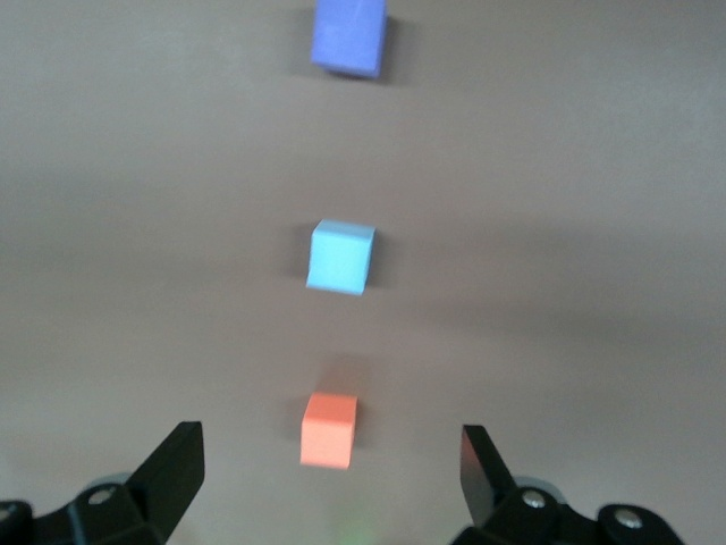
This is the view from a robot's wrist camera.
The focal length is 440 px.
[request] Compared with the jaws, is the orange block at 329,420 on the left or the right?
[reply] Left.
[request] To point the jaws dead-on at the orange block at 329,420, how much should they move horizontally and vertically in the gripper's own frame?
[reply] 30 mm left and 159 mm down.
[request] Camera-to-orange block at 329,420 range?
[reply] 531 mm.
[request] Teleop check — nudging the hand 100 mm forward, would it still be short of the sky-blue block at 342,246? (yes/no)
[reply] Yes.
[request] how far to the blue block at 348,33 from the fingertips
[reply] 356 mm.
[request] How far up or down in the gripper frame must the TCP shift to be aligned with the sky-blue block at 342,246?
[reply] 54 mm up.
